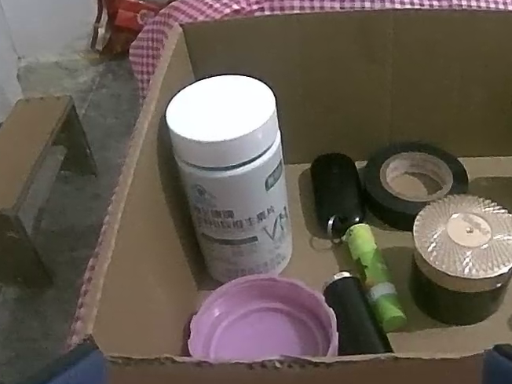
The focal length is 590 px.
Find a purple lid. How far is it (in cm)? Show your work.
Position in the image: (261, 327)
Edges: (190, 322), (333, 313)
Apparent span = √((333 - 190)² + (322 - 313)²) = 143 px
True span ≈ 7.1 cm
Distance = focal length · true span / apparent span = 590 · 7.1 / 143 = 29.3 cm
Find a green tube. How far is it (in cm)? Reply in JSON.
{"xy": [372, 273], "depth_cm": 31.3}
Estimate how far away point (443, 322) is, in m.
0.304
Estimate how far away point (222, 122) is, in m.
0.262
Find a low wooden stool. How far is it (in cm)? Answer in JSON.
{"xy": [26, 188], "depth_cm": 85.9}
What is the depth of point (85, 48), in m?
1.433
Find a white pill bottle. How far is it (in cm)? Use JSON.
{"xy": [228, 180], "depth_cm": 26.8}
